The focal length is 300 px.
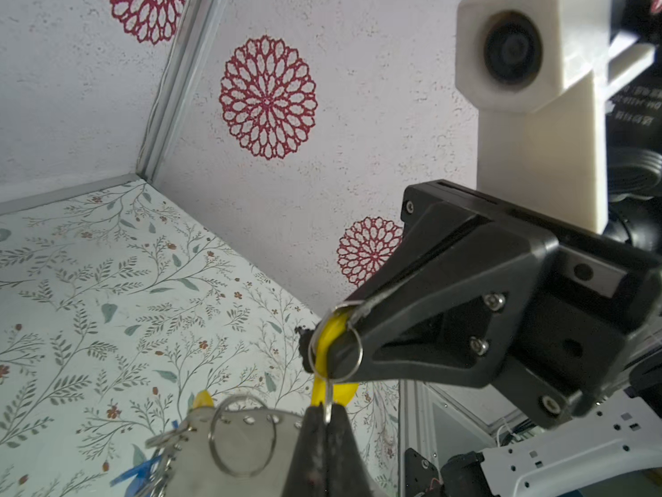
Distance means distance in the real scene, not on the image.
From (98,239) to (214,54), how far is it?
391 mm

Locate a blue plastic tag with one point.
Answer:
(139, 481)

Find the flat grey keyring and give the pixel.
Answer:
(249,474)

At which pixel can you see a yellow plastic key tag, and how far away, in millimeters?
[333, 330], 102 millimeters

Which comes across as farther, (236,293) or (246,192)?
(246,192)

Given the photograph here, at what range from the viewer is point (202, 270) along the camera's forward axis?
0.565 meters

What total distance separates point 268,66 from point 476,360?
24.15 inches

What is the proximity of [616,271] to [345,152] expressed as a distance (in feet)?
1.787

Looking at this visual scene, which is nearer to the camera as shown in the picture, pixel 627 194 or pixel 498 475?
pixel 627 194

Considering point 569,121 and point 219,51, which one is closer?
point 569,121

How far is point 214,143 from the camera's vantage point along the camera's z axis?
658 millimetres

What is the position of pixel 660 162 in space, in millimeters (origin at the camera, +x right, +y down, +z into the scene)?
(143, -35, 134)

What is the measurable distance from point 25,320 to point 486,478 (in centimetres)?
59.2

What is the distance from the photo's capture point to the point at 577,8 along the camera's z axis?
7.7 cm

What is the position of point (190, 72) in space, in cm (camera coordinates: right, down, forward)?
(-28.4, -33.0, 59.9)

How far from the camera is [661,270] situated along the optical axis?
0.095 meters

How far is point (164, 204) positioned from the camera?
632 millimetres

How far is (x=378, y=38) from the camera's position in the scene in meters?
0.526

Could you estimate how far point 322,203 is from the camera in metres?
0.658

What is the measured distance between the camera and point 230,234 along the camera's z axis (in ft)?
2.405
